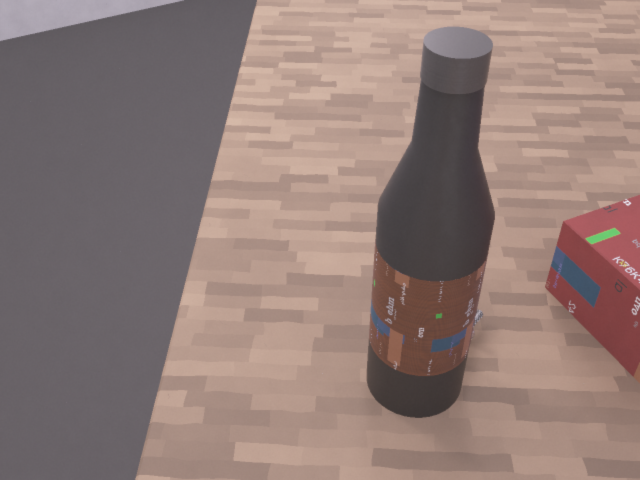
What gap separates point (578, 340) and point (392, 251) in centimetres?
19.2

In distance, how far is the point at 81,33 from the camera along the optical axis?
268.8 cm

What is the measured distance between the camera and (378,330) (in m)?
0.434

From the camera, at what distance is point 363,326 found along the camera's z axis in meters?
0.519

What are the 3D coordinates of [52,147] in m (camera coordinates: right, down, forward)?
(-0.754, -0.261, 2.162)

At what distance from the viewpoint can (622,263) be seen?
0.474m

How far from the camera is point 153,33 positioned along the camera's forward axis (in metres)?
2.689

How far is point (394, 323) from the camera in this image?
0.417 m

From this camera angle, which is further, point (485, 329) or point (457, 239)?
point (485, 329)

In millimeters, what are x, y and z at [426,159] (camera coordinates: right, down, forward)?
(50, -38, 359)

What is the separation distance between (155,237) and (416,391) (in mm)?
1502

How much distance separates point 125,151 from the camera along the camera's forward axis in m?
2.148

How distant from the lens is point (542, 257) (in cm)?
57.1

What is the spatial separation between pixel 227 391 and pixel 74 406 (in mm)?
1127

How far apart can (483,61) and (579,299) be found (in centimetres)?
24.3

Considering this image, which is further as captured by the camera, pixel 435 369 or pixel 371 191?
pixel 371 191

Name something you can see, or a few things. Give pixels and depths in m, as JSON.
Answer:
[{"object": "bottle", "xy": [433, 235], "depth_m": 0.370}]

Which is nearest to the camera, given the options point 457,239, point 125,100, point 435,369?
point 457,239
